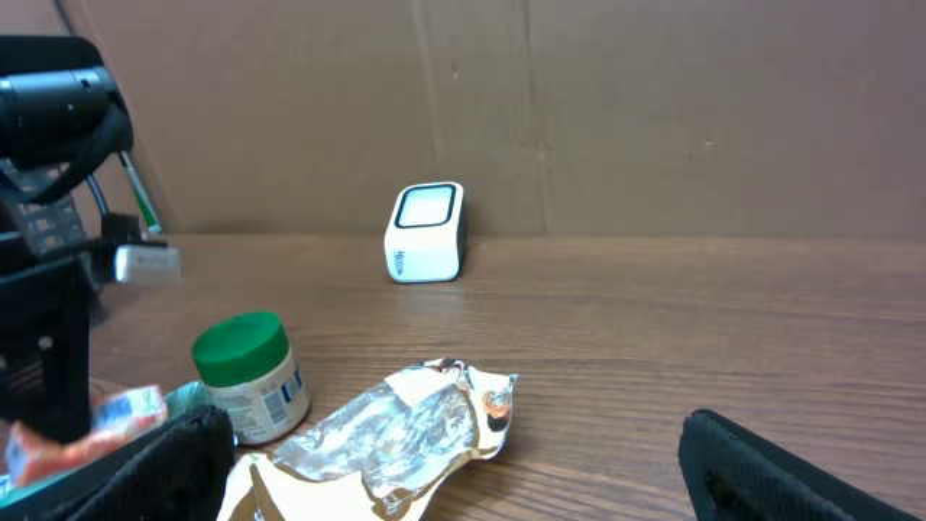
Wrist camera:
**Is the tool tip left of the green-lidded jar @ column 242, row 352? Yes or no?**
No

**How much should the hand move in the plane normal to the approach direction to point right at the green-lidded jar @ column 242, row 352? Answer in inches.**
The gripper should go 6.0 in to the left and 4.9 in down.

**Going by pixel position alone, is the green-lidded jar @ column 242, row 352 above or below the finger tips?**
In the 2D image, the green-lidded jar @ column 242, row 352 is above the finger tips.

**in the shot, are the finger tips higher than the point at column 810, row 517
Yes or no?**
Yes.

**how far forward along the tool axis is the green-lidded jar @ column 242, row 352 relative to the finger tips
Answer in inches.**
The green-lidded jar @ column 242, row 352: 7.8 in.

